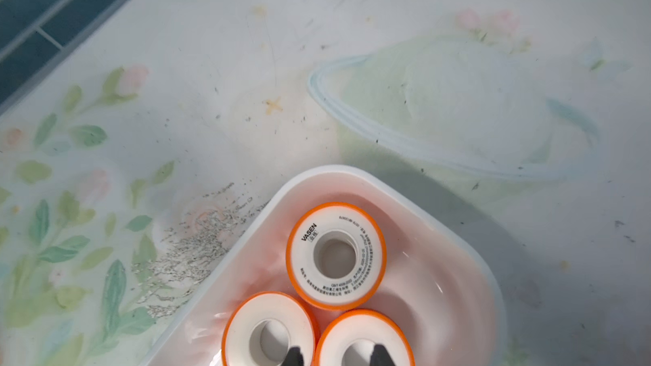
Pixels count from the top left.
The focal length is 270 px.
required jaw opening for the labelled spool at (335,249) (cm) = 7
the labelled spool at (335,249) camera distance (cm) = 22
